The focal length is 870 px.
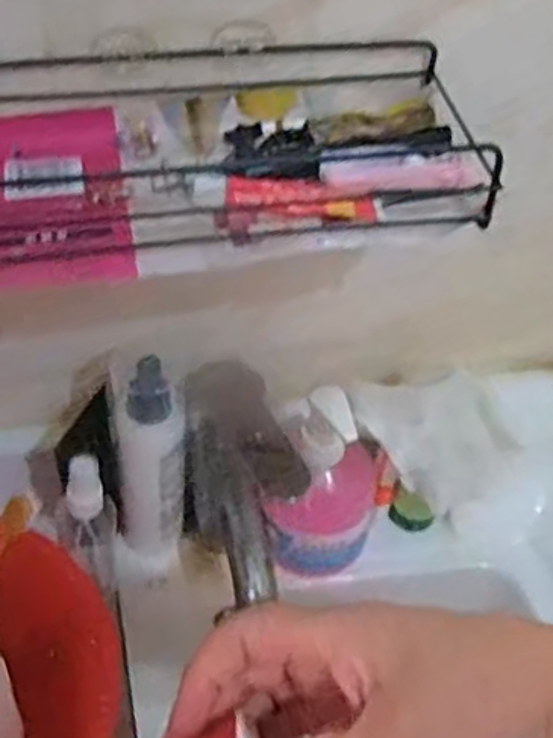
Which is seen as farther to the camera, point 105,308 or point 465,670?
point 105,308

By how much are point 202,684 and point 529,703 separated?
0.116m

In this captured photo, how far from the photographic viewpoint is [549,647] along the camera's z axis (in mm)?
318

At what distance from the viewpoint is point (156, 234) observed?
1.348 ft

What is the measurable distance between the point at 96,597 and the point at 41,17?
0.361m

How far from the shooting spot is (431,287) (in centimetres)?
62.3

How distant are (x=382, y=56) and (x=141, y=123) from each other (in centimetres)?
13.4

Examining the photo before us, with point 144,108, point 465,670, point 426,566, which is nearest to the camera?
point 465,670

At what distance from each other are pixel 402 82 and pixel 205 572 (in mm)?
378

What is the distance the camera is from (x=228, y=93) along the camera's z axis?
18.03 inches

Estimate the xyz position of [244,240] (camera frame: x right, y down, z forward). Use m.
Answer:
(-0.015, -0.062, 0.417)

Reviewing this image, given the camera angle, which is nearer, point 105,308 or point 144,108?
point 144,108

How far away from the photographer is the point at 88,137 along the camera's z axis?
0.455 metres

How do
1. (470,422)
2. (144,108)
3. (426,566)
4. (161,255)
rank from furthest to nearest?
(426,566) > (470,422) > (144,108) > (161,255)

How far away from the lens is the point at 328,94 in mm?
471

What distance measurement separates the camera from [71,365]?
0.608 meters

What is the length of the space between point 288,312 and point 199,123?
172 mm

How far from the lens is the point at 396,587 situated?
2.208 ft

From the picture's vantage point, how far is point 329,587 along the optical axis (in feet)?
2.156

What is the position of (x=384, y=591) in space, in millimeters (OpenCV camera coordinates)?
(81, 168, 671)

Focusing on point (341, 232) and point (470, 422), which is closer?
point (341, 232)

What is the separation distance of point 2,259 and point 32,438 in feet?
0.861

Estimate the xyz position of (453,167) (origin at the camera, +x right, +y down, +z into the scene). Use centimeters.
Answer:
(9.0, -10.2, 44.0)
